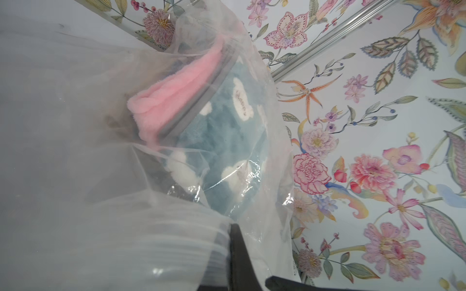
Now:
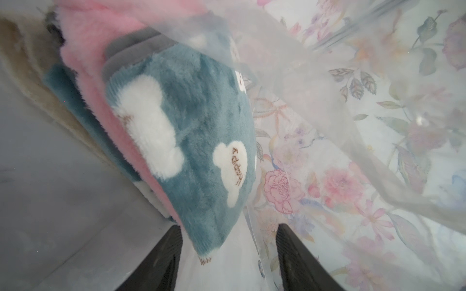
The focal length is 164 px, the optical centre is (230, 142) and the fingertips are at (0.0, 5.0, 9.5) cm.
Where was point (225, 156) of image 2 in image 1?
[231, 174]
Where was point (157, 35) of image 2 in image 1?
[180, 116]
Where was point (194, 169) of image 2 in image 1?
[209, 186]
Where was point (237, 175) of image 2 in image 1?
[241, 183]
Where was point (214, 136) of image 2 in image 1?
[221, 164]
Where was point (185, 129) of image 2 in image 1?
[201, 168]
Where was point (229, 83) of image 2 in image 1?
[231, 126]
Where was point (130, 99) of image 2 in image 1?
[171, 164]
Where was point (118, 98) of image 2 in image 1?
[166, 164]
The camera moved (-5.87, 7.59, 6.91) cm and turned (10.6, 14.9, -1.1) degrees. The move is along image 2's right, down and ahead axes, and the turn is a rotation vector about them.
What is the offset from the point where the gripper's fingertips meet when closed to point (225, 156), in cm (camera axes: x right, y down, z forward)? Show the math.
Same point in image 1: (231, 174)
Lens distortion: small
Without the rotation = (231, 174) rotated by (-10.6, -14.9, 1.1) degrees = (185, 209)
Parallax in y = 209 - 156 = 53 px
Pixels from centre = 209 - 142 = 67 px
Depth = (focal length * move down - pixels from centre * move ahead) / parallax = (164 * 7.59 - 67 * 6.91) / 53 = (1244.76 - 462.97) / 53 = 781.79 / 53 = 14.8 cm
Right of the camera = (x - centre x) * depth / focal length = (225 - 230) * 14.8 / 164 = -0.5 cm
Down from the camera = (y - centre y) * depth / focal length = (156 - 142) * 14.8 / 164 = 1.3 cm
From the fingertips = (right, down, depth) - fingertips = (-0.5, 1.3, 14.8) - (0.0, 5.0, 9.5) = (-0.5, -3.7, 5.3) cm
Between the fingers? no
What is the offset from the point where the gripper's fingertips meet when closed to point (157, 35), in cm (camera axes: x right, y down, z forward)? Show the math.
Same point in image 1: (180, 116)
Lens distortion: small
Without the rotation = (180, 116) rotated by (-10.6, -14.9, 1.1) degrees = (129, 144)
Parallax in y = 144 - 35 = 109 px
Pixels from centre = 144 - 142 = 2 px
Depth = (focal length * move down - pixels from centre * move ahead) / parallax = (164 * 7.59 - 2 * 6.91) / 109 = (1244.76 - 13.82) / 109 = 1230.94 / 109 = 11.3 cm
Right of the camera ~ -5.1 cm
Down from the camera ~ -6.9 cm
From the fingertips = (right, down, depth) - fingertips = (-5.1, -6.9, 11.3) - (0.0, 5.0, 9.5) = (-5.1, -11.9, 1.8) cm
Between the fingers? no
